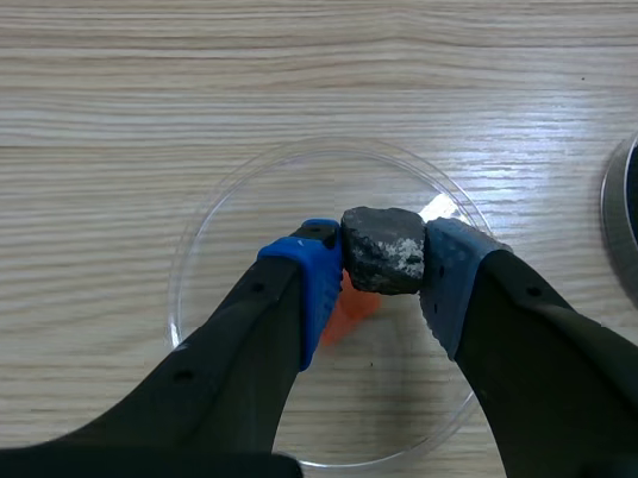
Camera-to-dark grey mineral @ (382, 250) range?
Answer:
Approximately 125 millimeters.
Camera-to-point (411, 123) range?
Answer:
Approximately 148 millimeters.
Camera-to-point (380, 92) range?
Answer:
Approximately 151 millimeters.
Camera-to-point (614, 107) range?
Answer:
Approximately 148 millimeters.
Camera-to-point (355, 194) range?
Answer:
Approximately 141 millimeters.
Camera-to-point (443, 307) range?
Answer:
Approximately 125 millimeters.
